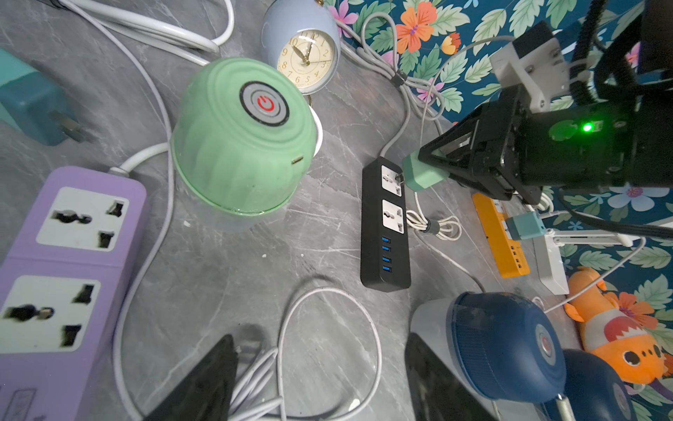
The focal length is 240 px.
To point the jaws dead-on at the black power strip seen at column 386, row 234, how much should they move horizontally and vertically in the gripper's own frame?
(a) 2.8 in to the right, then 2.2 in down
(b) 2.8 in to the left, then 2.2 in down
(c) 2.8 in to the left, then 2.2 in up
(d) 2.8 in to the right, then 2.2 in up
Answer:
a
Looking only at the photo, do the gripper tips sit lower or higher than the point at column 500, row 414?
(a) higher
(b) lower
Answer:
a
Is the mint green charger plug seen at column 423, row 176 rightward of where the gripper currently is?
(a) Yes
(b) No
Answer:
a
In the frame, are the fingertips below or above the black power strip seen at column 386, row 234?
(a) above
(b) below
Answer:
b
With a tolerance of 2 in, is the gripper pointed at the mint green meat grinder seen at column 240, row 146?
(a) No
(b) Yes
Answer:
a
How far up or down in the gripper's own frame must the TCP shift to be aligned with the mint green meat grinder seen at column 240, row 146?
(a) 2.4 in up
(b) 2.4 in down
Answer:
a
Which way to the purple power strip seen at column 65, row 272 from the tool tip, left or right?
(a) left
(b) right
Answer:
a
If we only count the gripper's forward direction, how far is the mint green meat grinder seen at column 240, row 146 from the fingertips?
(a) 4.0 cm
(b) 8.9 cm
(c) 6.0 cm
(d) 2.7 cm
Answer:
c
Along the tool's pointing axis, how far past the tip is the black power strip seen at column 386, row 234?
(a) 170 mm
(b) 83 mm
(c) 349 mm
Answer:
a
